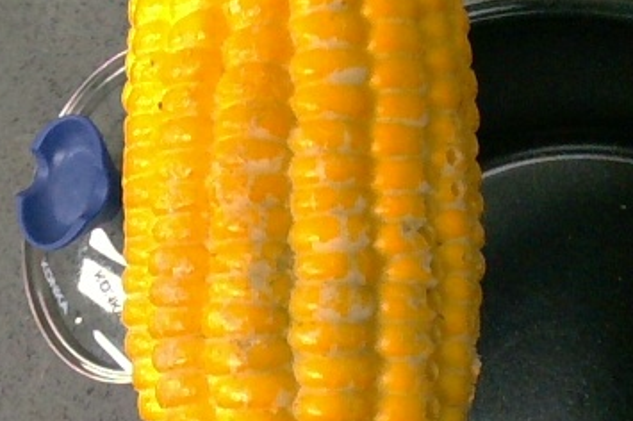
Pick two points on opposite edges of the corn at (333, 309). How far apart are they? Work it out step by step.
True size ~ 4.1 cm
Edge pixels: (125, 309), (478, 309)
Size in the image = 478 - 125 = 353 px
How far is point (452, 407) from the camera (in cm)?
8.0
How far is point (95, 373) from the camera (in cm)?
35.2
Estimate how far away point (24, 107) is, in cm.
43.1
